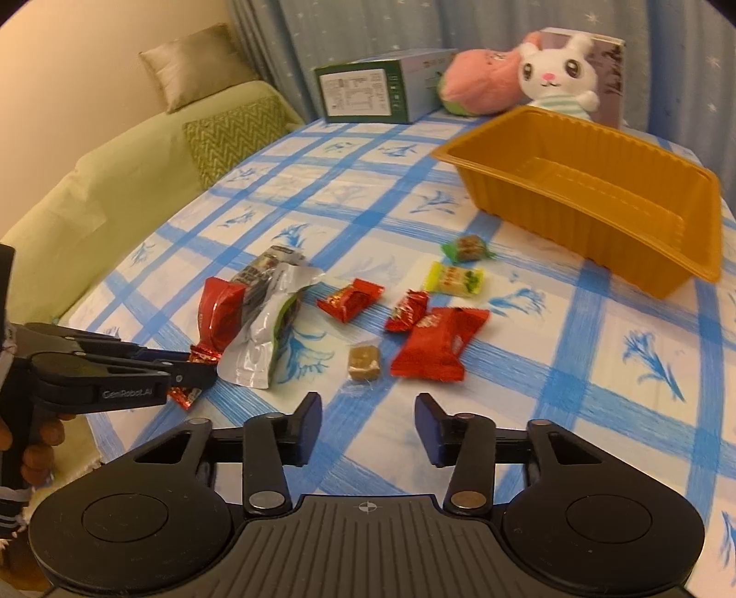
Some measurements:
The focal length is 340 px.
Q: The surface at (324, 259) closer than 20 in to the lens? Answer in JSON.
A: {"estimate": true}
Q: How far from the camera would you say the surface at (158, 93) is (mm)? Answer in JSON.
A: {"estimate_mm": 1099}
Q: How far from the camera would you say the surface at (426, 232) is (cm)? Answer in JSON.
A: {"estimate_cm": 32.2}
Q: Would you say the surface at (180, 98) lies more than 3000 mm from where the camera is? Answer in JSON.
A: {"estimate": false}
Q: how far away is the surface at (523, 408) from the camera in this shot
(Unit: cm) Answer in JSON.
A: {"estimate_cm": 18.9}
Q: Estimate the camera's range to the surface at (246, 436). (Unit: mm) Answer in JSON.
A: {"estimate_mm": 81}
